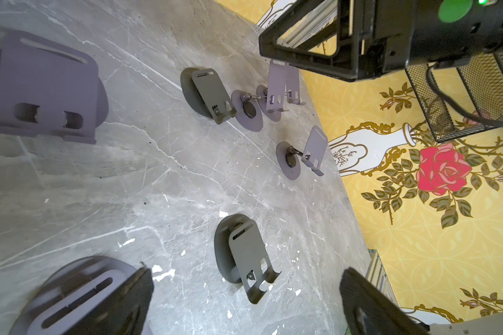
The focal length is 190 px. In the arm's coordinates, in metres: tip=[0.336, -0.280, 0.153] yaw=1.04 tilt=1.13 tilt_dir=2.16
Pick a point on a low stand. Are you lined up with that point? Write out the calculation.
Low stand: pixel (241, 253)
Spot straight below the gripper: (143, 279)
Error right in the image ≈ 0.107 m
Error up in the image ≈ 0.028 m
Image right, in the arm's axes = (cos(yaw), sin(yaw)) = (cos(1.04), sin(1.04)) = (0.506, 0.862)
Image up, in the arm's axes = (-sin(yaw), cos(yaw)) = (-0.862, 0.506)
Move = error right × image right + error up × image up = 0.107 × (0.506, 0.862) + 0.028 × (-0.862, 0.506) = (0.030, 0.106) m
Goal = tip + move = (0.336, -0.280) + (0.030, 0.106) = (0.366, -0.174) m
Length of the move = √(0.030² + 0.106²) = 0.110 m
Lined up (within 0.02 m)? 0.110 ≥ 0.02, so no
